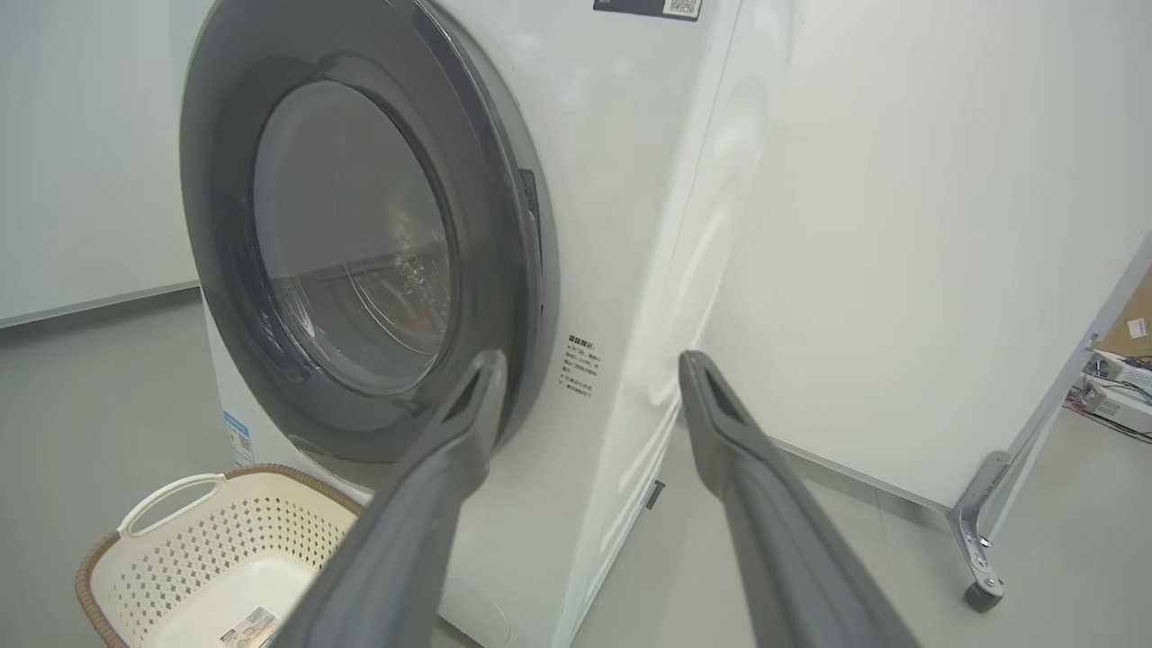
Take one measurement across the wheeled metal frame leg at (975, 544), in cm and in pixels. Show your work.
Actual size ≈ 22.8 cm
Edges: (972, 606), (980, 467)
Apparent size = sqrt((980 - 972)^2 + (606 - 467)^2) = 139 px
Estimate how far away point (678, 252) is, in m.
0.315
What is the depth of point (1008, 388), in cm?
70.2
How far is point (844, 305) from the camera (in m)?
0.774
